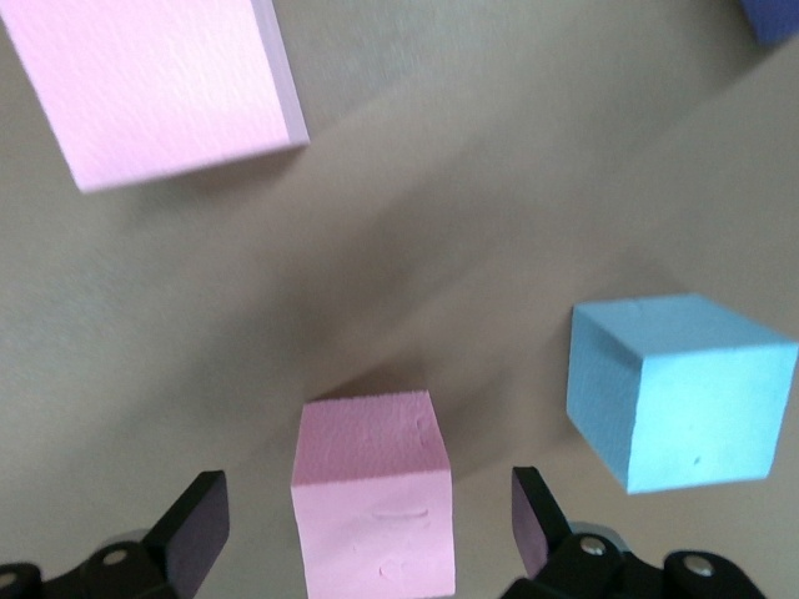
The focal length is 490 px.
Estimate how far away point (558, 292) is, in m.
0.220
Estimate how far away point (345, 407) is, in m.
0.220
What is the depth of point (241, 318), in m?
0.209
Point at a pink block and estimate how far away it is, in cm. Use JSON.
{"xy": [372, 479], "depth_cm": 17.5}
